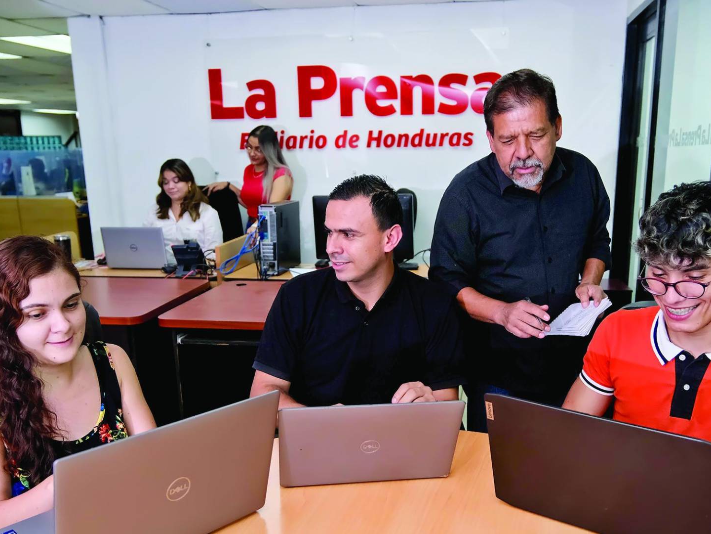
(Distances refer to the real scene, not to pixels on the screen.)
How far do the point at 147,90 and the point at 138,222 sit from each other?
1227mm

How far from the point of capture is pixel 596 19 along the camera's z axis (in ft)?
14.2

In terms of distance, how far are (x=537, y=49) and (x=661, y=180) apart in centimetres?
168

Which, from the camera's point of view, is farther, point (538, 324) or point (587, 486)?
point (538, 324)

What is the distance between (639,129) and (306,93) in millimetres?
2711

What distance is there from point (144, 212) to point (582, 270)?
4.46 metres

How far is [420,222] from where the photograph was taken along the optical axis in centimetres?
501

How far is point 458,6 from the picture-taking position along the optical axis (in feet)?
15.0

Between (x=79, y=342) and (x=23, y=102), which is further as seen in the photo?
(x=23, y=102)

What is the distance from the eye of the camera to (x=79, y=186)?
1043 centimetres

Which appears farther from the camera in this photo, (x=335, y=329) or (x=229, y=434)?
(x=335, y=329)

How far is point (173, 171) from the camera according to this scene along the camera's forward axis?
406 cm

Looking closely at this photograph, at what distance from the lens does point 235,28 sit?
197 inches

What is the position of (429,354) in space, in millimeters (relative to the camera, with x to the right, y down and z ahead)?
(234, 273, 1774)

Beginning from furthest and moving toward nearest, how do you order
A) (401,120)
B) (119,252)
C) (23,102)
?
(23,102), (401,120), (119,252)

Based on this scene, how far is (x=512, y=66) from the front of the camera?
4576mm

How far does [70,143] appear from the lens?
15167 millimetres

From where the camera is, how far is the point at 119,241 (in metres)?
3.70

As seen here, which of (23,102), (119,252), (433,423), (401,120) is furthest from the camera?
(23,102)

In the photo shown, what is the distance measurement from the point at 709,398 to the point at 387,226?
0.96m

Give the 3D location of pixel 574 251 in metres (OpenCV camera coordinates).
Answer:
(0.79, -0.05, 2.02)

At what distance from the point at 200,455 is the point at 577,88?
14.2ft

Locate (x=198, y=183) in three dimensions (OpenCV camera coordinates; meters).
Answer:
(-1.45, -0.77, 5.36)
